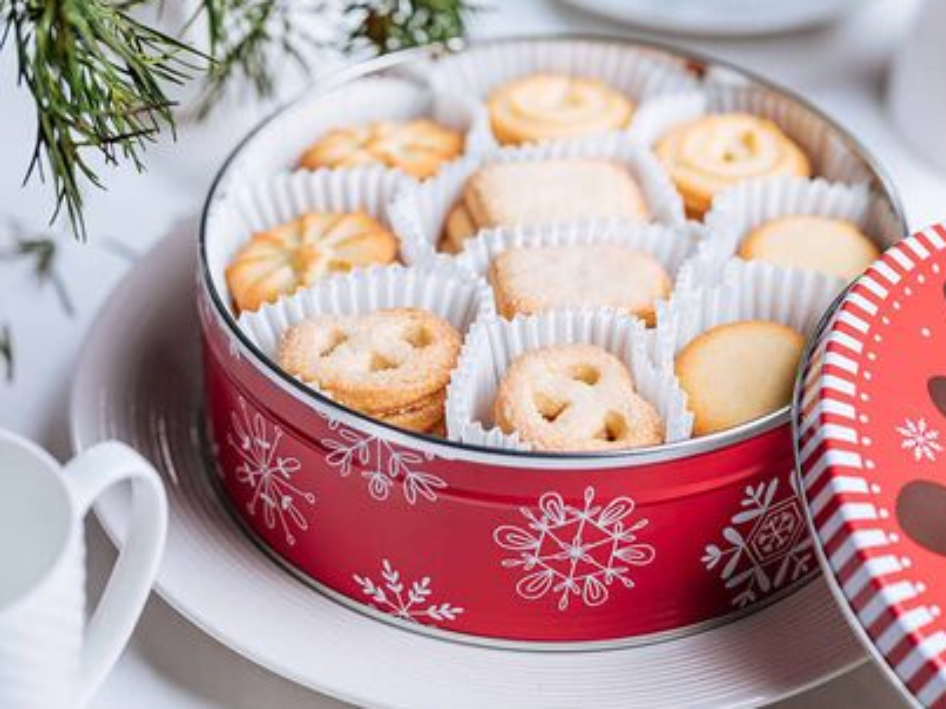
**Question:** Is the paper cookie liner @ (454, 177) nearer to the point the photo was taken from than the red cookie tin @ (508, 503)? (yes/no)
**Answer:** No.

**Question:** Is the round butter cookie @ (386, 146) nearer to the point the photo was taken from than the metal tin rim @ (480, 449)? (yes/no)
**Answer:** No.

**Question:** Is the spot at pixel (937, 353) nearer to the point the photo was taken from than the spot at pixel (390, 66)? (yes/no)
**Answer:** Yes.

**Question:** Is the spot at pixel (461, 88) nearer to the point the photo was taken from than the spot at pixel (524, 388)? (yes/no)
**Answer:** No.

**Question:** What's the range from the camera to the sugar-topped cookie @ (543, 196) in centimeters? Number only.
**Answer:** 70.6

